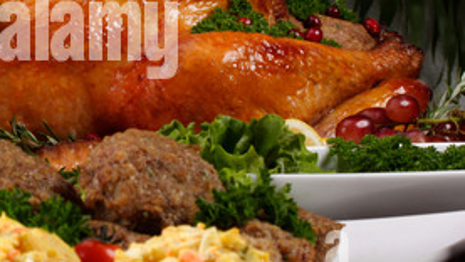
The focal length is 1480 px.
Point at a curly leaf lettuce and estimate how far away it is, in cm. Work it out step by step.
Position in the image: (247, 145)
Edges: (160, 130), (316, 157)
Apparent size = √((316 - 160)² + (157 - 130)²) = 158 px
Real size ≈ 9.7 cm
Distance from the camera = focal length · real size / apparent size = 1480 · 9.7 / 158 = 90.9 cm
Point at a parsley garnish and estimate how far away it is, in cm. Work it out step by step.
Position in the image: (245, 22)
Edges: (195, 24), (338, 44)
Apparent size = √((338 - 195)² + (44 - 24)²) = 144 px
Real size ≈ 12.3 cm
Distance from the camera = focal length · real size / apparent size = 1480 · 12.3 / 144 = 126.4 cm
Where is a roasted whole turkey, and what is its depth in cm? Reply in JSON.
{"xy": [190, 62], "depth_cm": 121.3}
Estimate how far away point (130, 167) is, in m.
0.749
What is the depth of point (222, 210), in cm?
72.9
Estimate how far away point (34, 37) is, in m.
1.237
